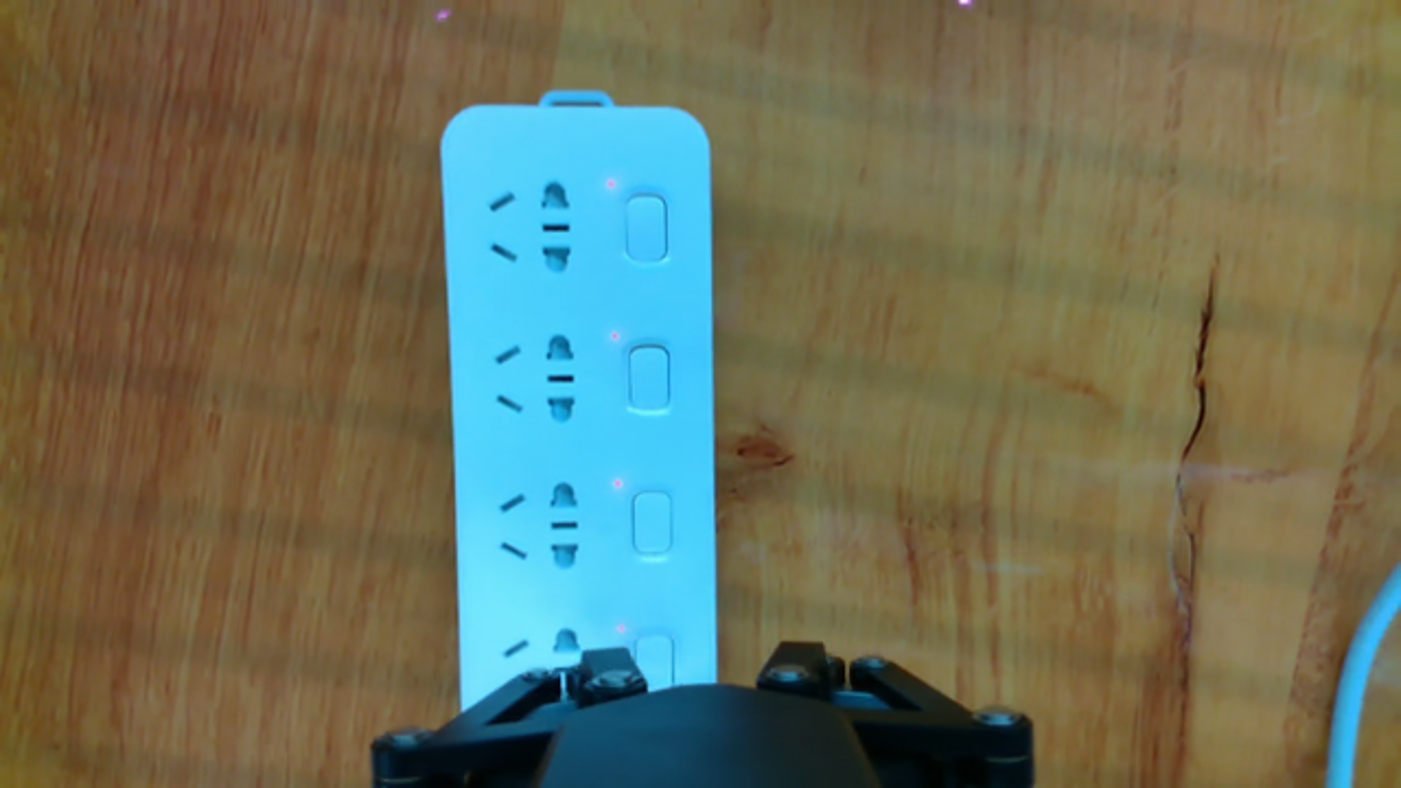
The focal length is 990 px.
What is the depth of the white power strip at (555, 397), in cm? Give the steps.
Physical span ~ 7.3 cm
Edges: (453, 401), (711, 392)
Apparent span = sqrt((711 - 453)**2 + (401 - 392)**2) = 258 px
Depth = focal length * physical span / apparent span = 990 * 7.3 / 258 = 28.0 cm
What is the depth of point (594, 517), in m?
0.28
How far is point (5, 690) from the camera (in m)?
0.30
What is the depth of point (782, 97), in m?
0.31
